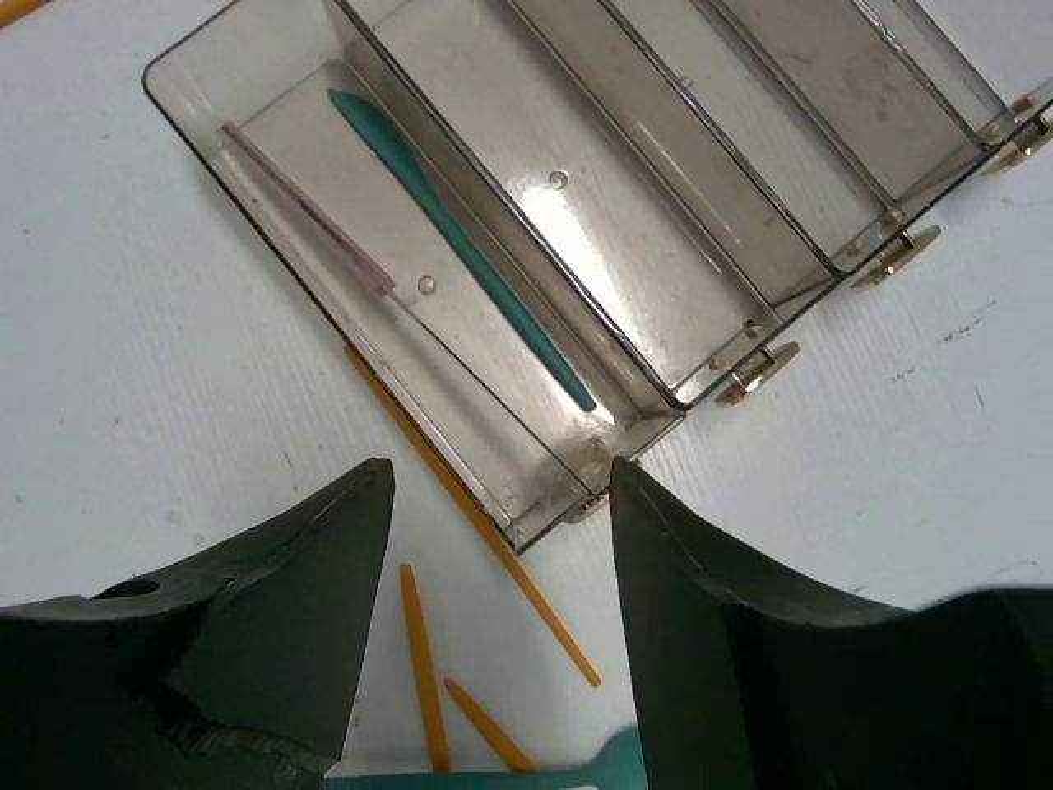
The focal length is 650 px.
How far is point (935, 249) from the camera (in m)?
0.306
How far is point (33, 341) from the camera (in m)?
0.287
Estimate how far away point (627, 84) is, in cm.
27.4
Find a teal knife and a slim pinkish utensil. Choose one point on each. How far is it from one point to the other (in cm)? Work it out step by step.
Teal knife: pixel (459, 231), depth ≈ 29.3 cm
Slim pinkish utensil: pixel (306, 204), depth ≈ 29.3 cm
Gap in the image plane ≈ 7.1 cm
Depth gap = 29.3 − 29.3 = 0.0 cm
Total distance = √(gap in the image plane² + depth gap²) = √(7.1² + 0.0²) = 7.1 cm
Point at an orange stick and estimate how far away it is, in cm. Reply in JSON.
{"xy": [479, 519], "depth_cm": 28.9}
